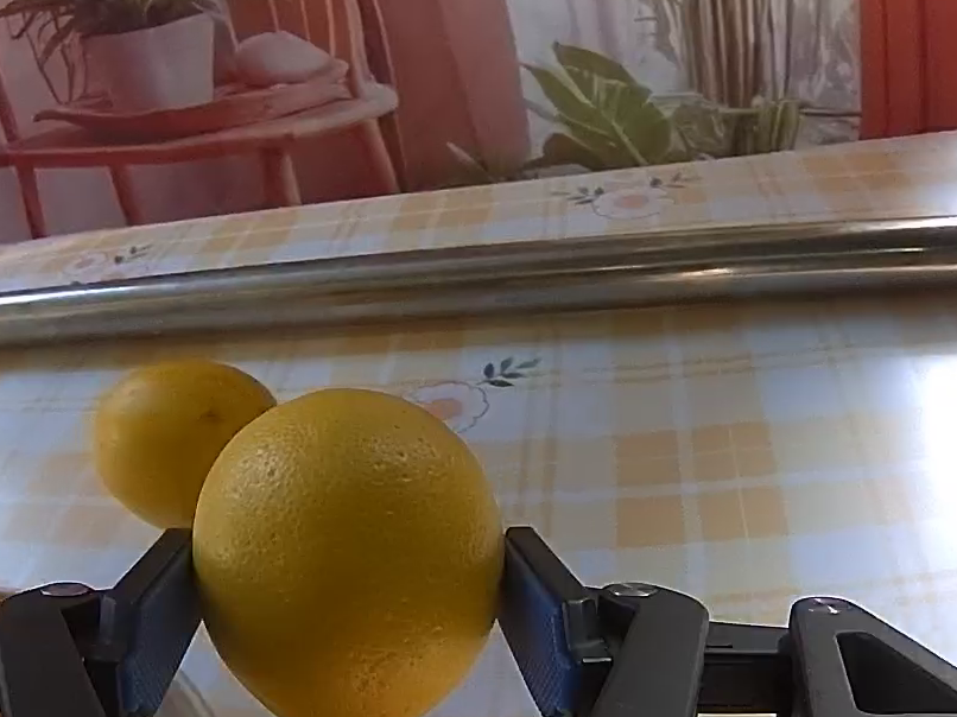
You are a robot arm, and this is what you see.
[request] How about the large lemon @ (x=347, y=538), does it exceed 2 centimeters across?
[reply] Yep.
